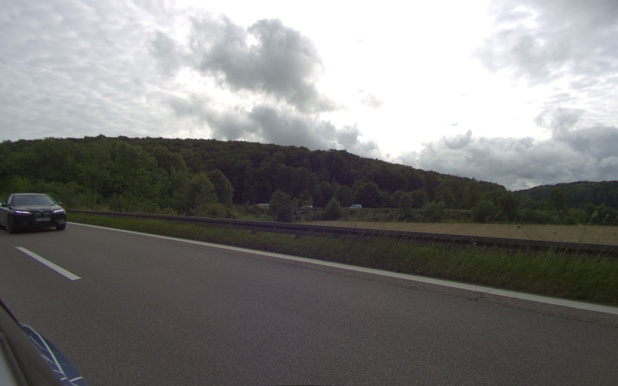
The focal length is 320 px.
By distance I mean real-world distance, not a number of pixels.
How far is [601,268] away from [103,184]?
92.6m

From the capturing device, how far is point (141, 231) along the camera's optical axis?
13813mm

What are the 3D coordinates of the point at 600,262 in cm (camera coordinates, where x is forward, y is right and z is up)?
(452, 417, -96)

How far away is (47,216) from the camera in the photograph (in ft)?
53.0

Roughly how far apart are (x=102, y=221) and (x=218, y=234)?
34.9ft

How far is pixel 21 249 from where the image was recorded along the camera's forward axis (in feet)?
30.5

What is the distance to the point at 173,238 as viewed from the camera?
11.2m

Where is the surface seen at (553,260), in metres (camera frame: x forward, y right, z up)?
(4.87, 3.77, -1.01)

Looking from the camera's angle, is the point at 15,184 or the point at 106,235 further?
the point at 15,184

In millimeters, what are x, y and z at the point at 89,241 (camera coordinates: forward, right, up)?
(10755, -7173, -1615)

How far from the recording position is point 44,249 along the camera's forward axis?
30.3 ft

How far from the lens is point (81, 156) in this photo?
75046 millimetres

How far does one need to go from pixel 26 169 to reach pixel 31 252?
81.1 m

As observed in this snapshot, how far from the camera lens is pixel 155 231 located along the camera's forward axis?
42.7ft

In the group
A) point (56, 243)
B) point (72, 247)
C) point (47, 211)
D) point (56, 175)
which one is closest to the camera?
point (72, 247)

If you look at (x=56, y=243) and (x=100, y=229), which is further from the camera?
(x=100, y=229)

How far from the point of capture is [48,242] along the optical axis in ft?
35.2

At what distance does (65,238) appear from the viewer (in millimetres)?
11752

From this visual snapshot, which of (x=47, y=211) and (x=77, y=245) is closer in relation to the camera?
(x=77, y=245)

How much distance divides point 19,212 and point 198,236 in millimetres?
10925

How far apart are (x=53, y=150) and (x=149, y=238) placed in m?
75.8

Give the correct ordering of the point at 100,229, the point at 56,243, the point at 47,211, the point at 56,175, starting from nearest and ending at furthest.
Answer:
the point at 56,243 < the point at 100,229 < the point at 47,211 < the point at 56,175

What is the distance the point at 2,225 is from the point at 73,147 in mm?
70669
